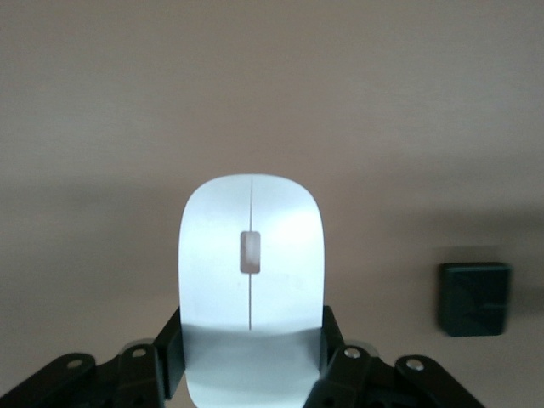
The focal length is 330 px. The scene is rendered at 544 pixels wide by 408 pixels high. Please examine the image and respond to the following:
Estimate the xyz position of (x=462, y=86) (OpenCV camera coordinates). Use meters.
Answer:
(0.194, -0.125, 0.336)

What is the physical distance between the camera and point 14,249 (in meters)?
0.366

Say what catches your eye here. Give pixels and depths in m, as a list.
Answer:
- mouse (251, 280): 0.129 m

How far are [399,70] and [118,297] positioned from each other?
1.293ft

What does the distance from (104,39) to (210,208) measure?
298mm

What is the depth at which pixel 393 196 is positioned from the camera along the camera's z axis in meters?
0.357

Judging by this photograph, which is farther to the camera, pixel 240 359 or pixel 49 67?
pixel 49 67

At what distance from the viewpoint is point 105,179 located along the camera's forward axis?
0.352 meters

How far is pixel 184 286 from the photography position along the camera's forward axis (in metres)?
0.129

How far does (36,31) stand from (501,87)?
0.474m

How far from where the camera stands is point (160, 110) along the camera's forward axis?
1.113 ft

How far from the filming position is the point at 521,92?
338 millimetres

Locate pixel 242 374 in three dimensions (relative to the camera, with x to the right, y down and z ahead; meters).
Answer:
(-0.013, 0.069, 0.136)

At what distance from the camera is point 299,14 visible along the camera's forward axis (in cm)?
32.3

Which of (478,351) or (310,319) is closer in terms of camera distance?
(310,319)

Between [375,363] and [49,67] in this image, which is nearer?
[375,363]

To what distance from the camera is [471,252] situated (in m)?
0.368

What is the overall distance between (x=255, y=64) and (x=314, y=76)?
6.2 centimetres
